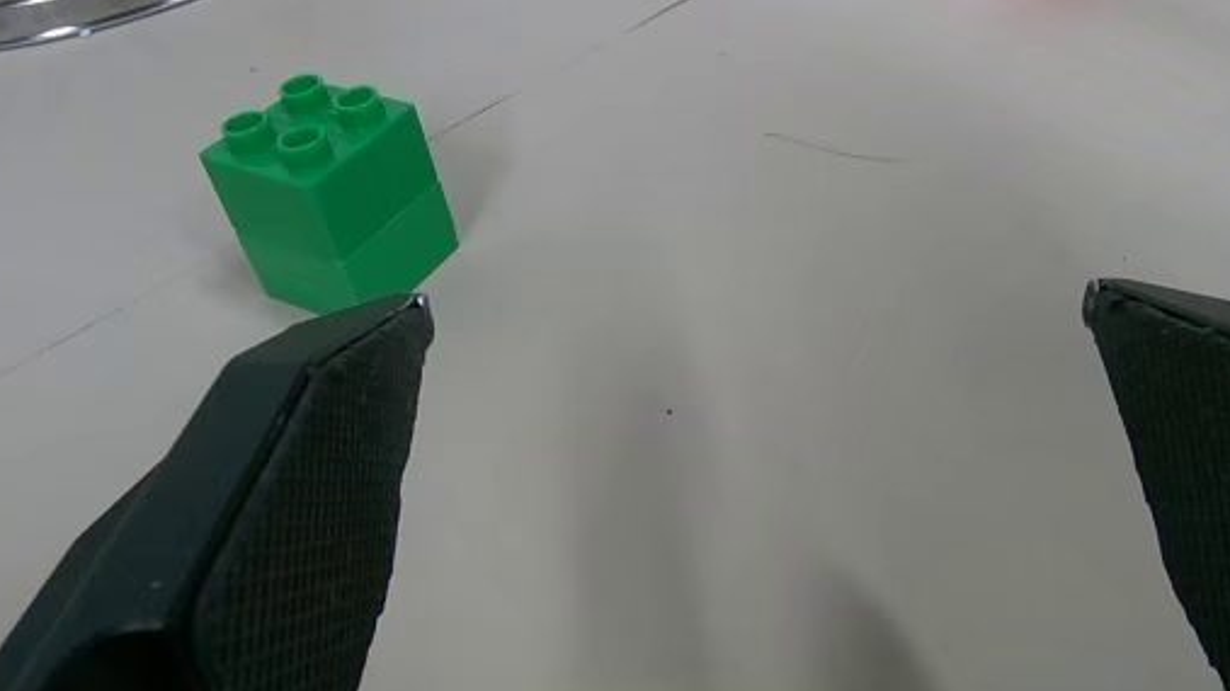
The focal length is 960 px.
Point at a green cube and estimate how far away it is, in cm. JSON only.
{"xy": [323, 178], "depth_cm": 17.7}
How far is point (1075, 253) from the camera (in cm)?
19.6
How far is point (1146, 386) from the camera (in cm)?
9.2
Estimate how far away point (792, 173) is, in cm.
22.8
